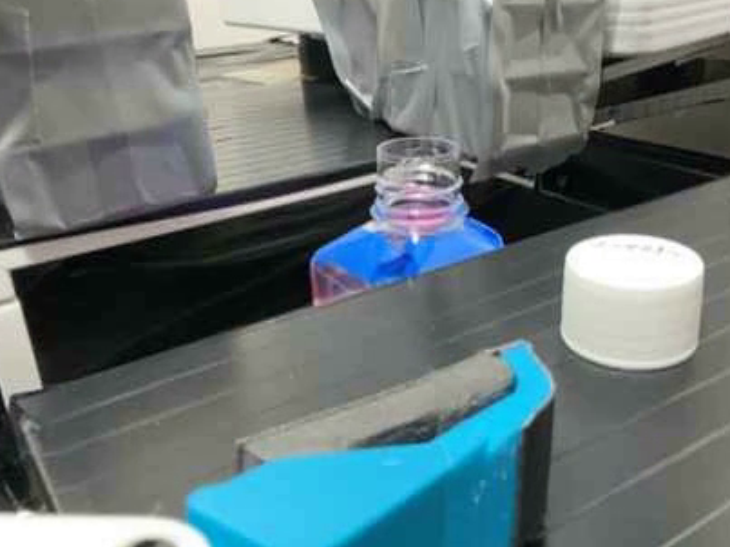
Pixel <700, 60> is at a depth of 610 mm.
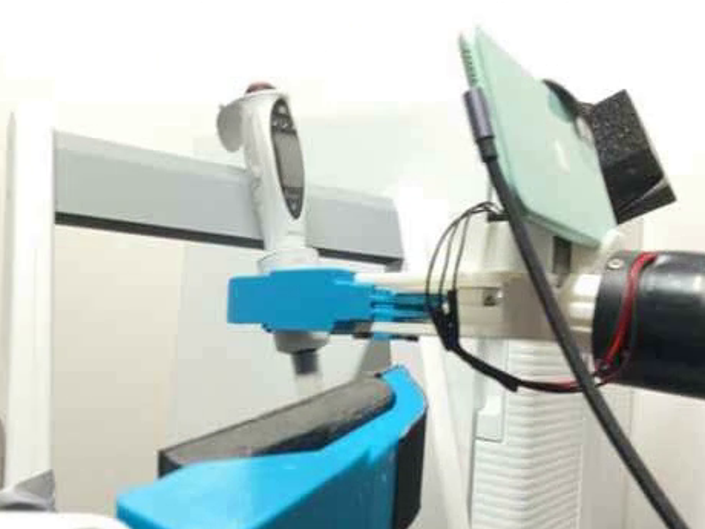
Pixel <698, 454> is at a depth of 701 mm.
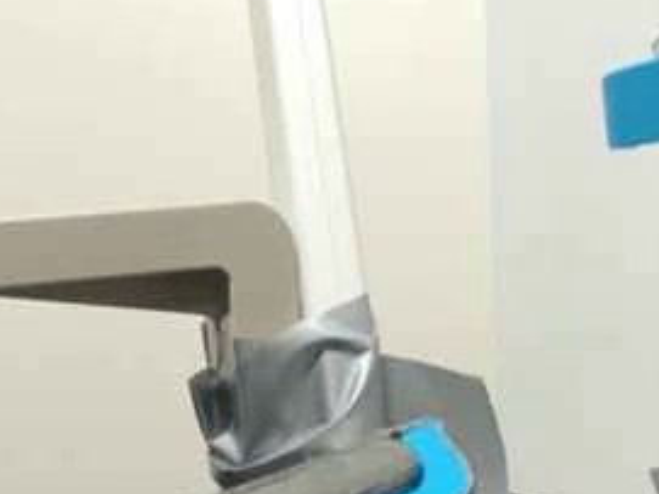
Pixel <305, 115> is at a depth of 345 mm.
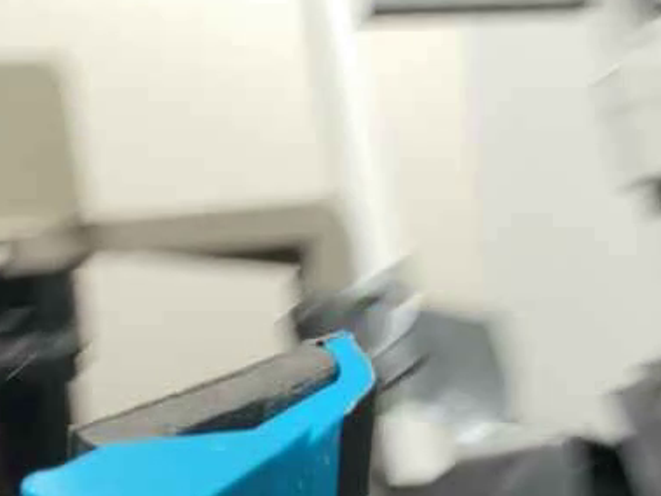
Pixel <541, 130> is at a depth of 652 mm.
